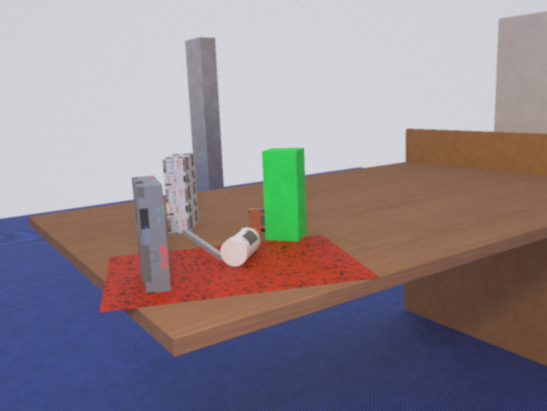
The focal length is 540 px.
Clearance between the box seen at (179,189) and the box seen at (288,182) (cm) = 20.0
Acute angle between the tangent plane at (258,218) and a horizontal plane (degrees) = 90
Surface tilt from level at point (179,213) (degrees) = 90
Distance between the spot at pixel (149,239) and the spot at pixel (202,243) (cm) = 27.3
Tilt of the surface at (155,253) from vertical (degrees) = 0
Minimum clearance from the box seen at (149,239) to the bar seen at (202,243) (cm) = 11.3
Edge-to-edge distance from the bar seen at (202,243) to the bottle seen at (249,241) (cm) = 0.9
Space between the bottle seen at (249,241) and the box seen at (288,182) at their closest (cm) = 5.4
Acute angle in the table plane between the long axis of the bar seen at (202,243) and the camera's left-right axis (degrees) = 64
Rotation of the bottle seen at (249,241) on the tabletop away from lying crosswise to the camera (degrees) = 76
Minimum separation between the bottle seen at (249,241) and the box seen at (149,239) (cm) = 10.7
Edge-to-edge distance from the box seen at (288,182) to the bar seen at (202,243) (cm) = 12.9
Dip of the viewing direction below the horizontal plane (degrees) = 12
